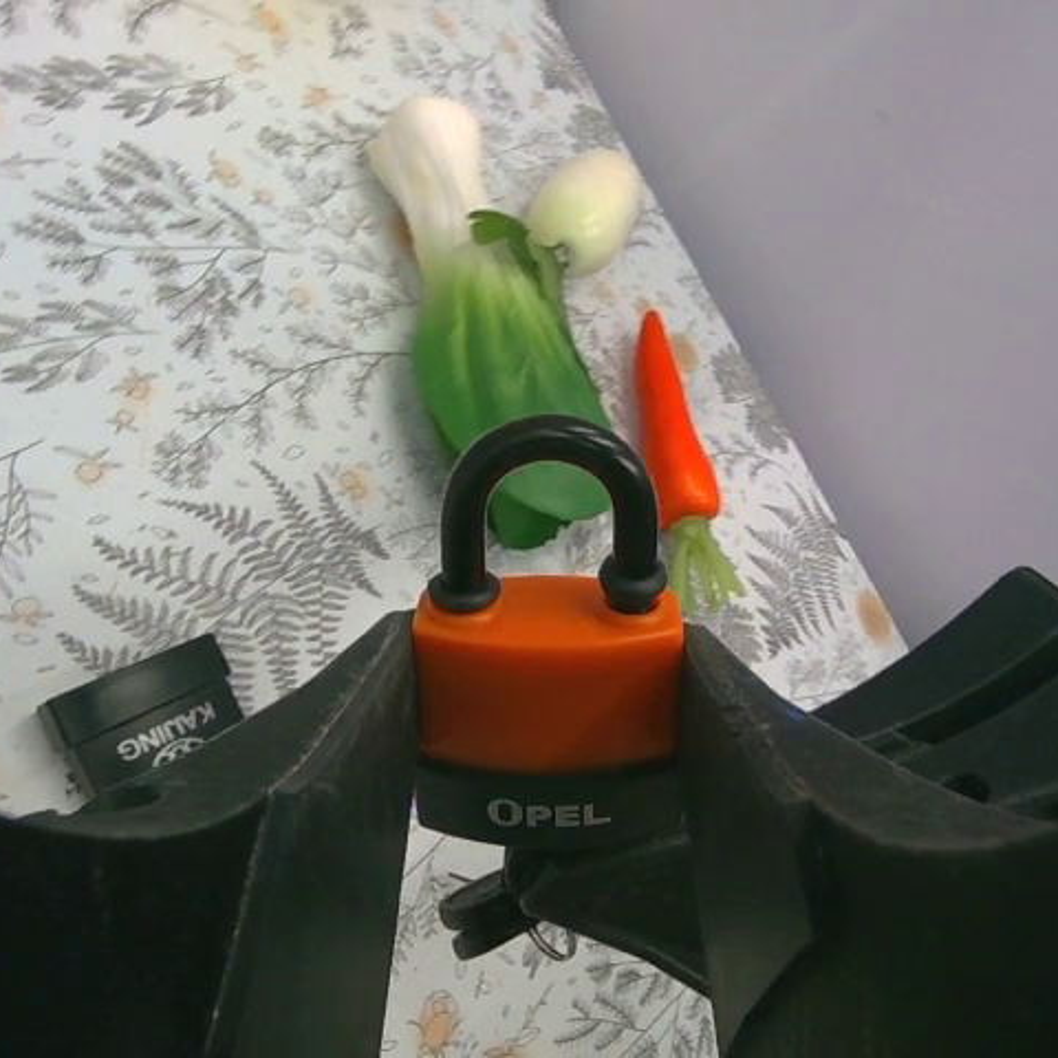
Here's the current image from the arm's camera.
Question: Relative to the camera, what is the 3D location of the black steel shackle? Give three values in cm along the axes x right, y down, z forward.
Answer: -0.3, -1.4, 12.3

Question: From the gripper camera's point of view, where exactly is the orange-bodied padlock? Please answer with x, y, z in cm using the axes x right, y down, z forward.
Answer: -0.2, 2.0, 12.8

